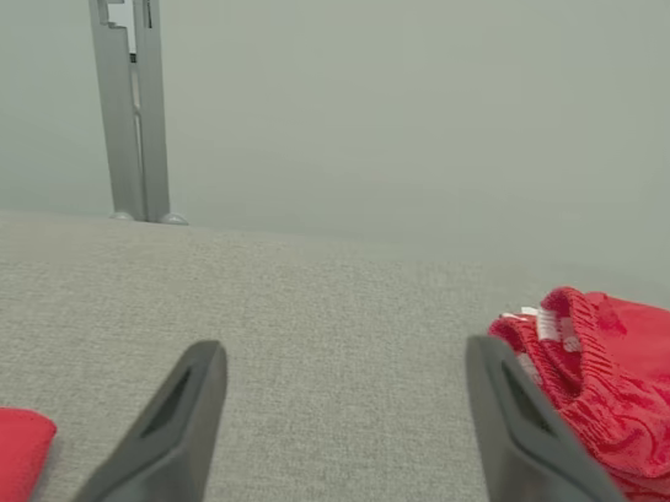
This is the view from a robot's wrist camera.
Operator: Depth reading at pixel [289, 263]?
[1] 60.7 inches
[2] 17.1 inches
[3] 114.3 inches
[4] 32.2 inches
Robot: [2] 17.1 inches
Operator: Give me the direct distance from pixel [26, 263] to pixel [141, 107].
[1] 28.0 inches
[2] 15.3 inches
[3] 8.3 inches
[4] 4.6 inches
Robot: [2] 15.3 inches
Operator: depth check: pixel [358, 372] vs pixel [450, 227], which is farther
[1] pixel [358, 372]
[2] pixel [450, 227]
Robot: [2] pixel [450, 227]
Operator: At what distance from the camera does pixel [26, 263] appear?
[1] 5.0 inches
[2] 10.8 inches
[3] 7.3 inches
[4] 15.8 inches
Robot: [4] 15.8 inches
